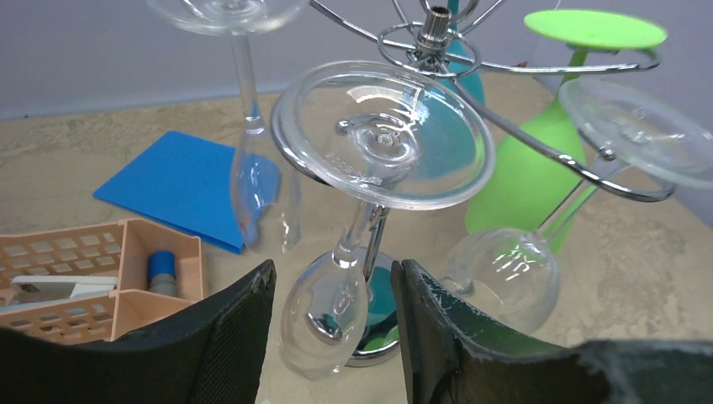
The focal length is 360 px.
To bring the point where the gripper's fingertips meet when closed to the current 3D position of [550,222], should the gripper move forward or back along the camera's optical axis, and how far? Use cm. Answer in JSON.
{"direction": "forward", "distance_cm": 4.8}

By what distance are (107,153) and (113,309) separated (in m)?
0.305

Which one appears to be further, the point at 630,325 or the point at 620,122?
the point at 630,325

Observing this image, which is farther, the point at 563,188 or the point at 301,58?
the point at 301,58

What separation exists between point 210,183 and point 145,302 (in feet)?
0.695

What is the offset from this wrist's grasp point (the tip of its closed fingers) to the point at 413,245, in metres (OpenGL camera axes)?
(0.080, -0.031, -0.358)

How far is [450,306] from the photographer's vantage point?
0.095 meters

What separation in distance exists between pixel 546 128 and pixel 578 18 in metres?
0.069

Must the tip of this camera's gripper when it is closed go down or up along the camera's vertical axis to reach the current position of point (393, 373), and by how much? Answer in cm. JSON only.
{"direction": "down", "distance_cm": 15.8}

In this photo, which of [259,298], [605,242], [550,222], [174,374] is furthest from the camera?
[605,242]

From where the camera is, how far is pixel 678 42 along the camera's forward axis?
2.148 feet

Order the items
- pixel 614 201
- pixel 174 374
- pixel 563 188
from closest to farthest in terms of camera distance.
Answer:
pixel 174 374, pixel 563 188, pixel 614 201

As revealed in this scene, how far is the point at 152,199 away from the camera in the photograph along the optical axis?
48.3cm

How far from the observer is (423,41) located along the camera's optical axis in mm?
189

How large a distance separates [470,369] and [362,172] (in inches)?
2.34

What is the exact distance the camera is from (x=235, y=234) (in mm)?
455

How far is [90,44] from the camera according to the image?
540 millimetres

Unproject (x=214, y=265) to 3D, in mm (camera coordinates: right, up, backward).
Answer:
(-181, -74, -443)

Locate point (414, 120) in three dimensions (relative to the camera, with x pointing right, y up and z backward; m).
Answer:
(0.018, 0.029, -0.124)

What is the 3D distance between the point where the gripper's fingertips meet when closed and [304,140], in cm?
6.2

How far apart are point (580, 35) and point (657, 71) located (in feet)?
2.255

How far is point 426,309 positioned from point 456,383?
0.030 meters

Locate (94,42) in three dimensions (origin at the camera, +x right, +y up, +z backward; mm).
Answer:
(-404, 246, -540)

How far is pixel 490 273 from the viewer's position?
216 millimetres

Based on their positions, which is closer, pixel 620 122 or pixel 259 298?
pixel 259 298

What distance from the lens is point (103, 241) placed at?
14.80 inches

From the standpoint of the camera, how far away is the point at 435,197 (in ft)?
0.332
